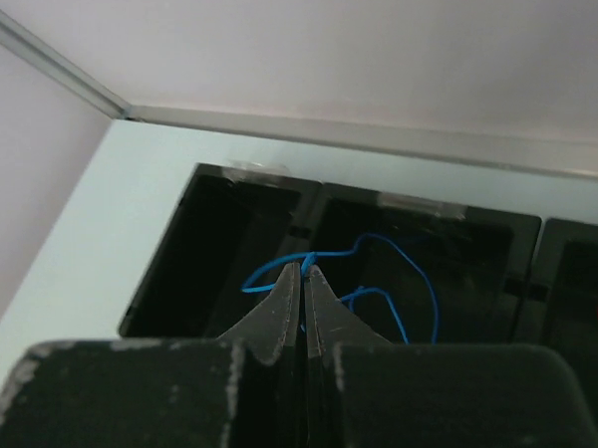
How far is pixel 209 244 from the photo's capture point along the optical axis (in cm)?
31.5

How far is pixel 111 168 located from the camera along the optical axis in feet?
1.767

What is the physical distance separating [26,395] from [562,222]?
0.192 m

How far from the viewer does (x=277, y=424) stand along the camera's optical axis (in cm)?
5.8

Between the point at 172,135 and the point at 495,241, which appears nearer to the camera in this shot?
the point at 495,241

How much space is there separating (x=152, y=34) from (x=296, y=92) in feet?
0.482

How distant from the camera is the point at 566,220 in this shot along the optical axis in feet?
0.542

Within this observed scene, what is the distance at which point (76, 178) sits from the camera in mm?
606

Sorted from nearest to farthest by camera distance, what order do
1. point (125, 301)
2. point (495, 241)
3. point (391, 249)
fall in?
point (495, 241) → point (391, 249) → point (125, 301)

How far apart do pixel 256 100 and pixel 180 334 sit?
24.5cm

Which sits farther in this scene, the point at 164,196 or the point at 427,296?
the point at 164,196

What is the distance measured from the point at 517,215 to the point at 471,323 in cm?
8.8

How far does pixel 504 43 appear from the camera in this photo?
0.213 m

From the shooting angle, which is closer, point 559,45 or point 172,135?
point 559,45

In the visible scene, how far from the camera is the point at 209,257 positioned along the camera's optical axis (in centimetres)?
31.8

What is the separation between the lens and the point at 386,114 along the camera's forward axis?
13.06 inches

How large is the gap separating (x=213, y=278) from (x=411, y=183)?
17.7 cm

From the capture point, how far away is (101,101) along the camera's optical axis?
59.5cm

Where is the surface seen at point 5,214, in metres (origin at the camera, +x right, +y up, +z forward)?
(-0.410, 0.013, 0.546)

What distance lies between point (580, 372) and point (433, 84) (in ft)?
0.648

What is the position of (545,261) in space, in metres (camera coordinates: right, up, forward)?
(0.105, -0.016, 0.162)

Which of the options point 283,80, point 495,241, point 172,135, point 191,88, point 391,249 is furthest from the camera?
point 172,135

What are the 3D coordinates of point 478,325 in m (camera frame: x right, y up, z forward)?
(0.109, -0.061, 0.232)
